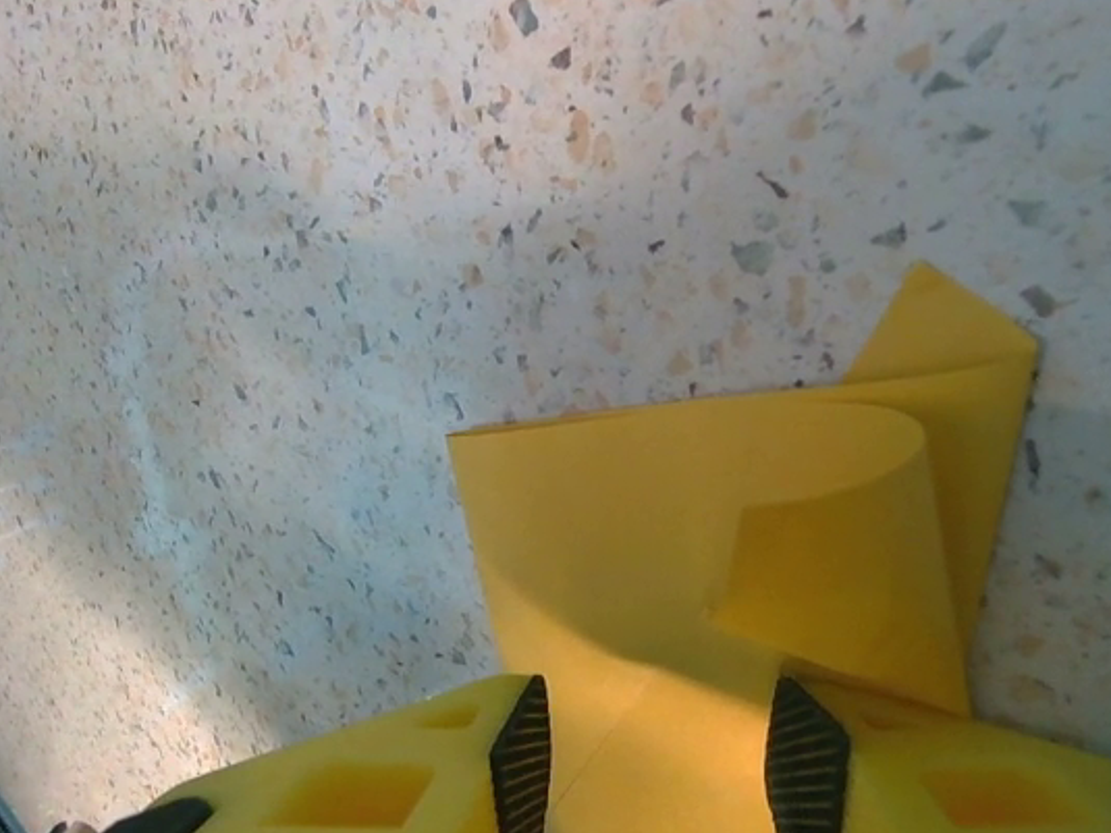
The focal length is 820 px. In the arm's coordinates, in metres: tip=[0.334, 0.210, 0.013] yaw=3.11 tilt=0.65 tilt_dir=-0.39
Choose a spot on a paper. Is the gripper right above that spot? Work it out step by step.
Paper: at (686, 549)
Going straight down, the gripper lands at: (701, 690)
Gap right in the picture ≈ -0.002 m
Gap up in the picture ≈ 0.018 m
Picture right, in the arm's axes = (cos(yaw), sin(yaw)) = (cos(3.11), sin(3.11)) = (-1.000, 0.032)
Picture up, in the arm's axes = (-sin(yaw), cos(yaw)) = (-0.032, -1.000)
Move = gap right × picture right + gap up × picture up = -0.002 × (-1.000, 0.032) + 0.018 × (-0.032, -1.000) = (0.001, -0.018) m
New position = tip + move = (0.334, 0.210) + (0.001, -0.018) = (0.335, 0.192) m
Distance to move = √(0.001² + (-0.018)²) = 0.018 m
Lined up (within 0.02 m)? 0.018 < 0.02, so yes
